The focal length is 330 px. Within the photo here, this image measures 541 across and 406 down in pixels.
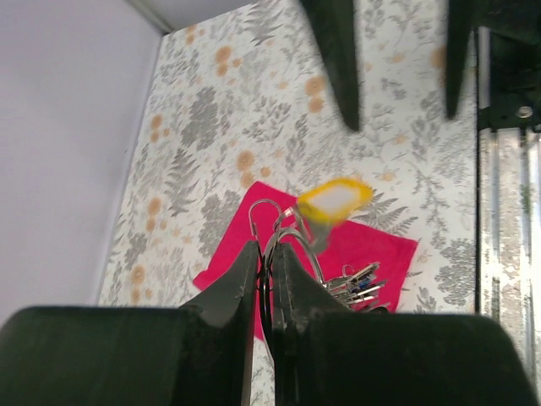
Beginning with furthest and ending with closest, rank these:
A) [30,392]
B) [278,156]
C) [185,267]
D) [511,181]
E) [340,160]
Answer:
[185,267]
[278,156]
[340,160]
[511,181]
[30,392]

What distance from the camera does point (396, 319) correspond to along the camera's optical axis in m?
0.033

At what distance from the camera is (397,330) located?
0.032m

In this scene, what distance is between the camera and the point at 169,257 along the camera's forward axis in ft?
2.106

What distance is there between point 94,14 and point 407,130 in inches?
28.66

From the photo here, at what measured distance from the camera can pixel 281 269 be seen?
0.105 m

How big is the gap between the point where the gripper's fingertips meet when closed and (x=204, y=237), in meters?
0.478

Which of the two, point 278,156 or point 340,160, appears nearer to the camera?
point 340,160

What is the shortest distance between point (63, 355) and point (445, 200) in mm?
464

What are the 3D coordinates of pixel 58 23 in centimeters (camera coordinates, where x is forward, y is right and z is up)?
(66.9, -44.1, 38.0)

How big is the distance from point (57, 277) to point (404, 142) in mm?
708

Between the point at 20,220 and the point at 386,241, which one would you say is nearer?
the point at 386,241

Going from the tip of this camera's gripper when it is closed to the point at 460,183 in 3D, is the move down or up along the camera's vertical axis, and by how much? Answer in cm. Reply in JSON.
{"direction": "up", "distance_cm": 4.9}

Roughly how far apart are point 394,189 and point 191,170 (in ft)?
1.322

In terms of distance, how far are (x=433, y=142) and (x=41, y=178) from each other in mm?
708

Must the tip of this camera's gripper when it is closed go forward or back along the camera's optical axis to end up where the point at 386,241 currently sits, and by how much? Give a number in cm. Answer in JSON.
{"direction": "forward", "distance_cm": 28.7}

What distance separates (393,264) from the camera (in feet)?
1.387

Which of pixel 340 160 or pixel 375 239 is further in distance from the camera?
pixel 340 160

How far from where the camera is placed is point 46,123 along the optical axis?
65.1cm

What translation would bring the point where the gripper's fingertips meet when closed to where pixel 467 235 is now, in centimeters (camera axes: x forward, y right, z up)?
(25.3, 24.4, -1.6)

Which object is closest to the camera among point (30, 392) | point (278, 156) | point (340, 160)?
point (30, 392)

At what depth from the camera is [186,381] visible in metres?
0.033

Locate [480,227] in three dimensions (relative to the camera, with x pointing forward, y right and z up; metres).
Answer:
(0.398, 0.254, -0.024)

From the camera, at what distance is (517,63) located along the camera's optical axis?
1.313 feet

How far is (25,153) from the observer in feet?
2.038

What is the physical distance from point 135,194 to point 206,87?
289mm

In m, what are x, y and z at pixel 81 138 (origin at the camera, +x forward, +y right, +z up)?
(0.713, -0.418, 0.152)
